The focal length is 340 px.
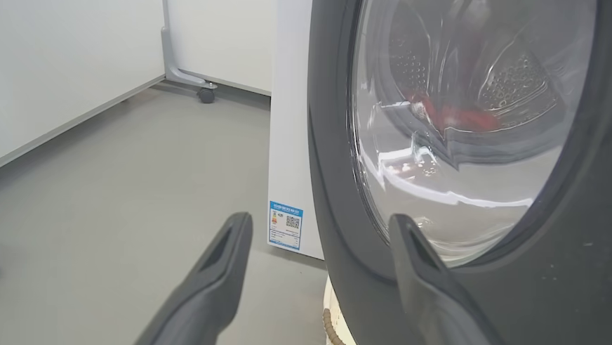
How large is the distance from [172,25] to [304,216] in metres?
0.800

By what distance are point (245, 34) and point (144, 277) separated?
699 mm

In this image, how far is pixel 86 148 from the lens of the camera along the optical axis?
0.925 metres

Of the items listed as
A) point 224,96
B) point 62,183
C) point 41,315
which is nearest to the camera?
point 41,315

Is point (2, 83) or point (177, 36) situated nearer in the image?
point (2, 83)

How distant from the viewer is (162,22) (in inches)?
40.69

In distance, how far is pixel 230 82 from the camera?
1.097 metres

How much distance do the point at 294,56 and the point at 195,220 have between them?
0.450m

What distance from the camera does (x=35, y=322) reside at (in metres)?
0.512

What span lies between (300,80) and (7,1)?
0.613m

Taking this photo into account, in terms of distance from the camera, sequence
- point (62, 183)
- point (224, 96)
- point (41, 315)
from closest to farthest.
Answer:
point (41, 315) → point (62, 183) → point (224, 96)

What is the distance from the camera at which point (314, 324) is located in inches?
22.37

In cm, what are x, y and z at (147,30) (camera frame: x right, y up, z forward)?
(-44.2, 39.5, 98.9)

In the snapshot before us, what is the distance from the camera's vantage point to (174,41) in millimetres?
1086

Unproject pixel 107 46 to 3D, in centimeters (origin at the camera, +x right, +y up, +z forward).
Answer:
(-49.7, 31.5, 89.0)

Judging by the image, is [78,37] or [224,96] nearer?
[78,37]

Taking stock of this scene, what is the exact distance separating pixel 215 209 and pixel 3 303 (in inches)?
15.21

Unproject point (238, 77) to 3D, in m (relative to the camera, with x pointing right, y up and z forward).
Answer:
(-0.205, 0.289, 1.074)

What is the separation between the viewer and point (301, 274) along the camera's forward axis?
2.164 ft

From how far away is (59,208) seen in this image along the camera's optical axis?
72.8 centimetres

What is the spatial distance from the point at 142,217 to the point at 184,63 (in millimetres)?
581

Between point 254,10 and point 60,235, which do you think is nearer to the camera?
point 60,235

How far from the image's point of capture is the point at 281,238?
63.4 cm
